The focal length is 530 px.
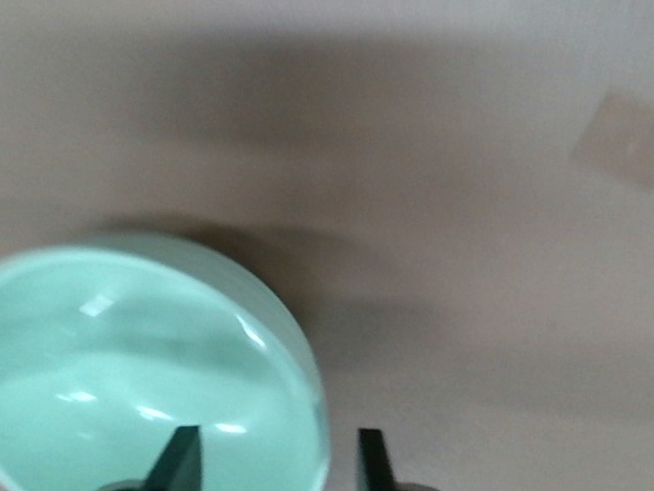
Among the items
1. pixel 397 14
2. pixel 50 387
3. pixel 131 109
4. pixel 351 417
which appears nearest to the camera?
pixel 397 14

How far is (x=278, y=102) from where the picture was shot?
18.0 cm

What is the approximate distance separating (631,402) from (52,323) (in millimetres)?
230

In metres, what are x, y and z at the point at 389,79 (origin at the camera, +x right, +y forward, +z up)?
(0.020, 0.173, 0.053)

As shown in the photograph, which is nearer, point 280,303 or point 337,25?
point 337,25

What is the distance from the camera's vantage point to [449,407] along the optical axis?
0.223 metres

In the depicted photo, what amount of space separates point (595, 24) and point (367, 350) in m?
0.137

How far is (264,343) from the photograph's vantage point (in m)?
0.166

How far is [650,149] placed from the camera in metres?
0.171

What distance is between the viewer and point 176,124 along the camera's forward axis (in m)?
0.187

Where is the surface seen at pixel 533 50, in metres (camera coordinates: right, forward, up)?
(0.063, 0.164, 0.059)

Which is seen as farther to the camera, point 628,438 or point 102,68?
point 628,438

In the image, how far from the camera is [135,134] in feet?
0.624

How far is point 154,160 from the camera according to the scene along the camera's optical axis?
19.3 cm

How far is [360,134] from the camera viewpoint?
18.1 cm

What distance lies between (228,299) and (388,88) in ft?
0.276

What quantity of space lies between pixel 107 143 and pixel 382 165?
100 millimetres

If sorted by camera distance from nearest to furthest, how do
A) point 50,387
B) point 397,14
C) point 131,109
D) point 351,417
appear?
point 397,14, point 131,109, point 50,387, point 351,417

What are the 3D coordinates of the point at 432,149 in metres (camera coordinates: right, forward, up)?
(0.035, 0.180, 0.032)

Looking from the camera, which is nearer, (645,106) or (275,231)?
(645,106)

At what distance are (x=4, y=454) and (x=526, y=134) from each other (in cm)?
21.8

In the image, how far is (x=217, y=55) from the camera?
0.176m

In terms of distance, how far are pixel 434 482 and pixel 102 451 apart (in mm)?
146
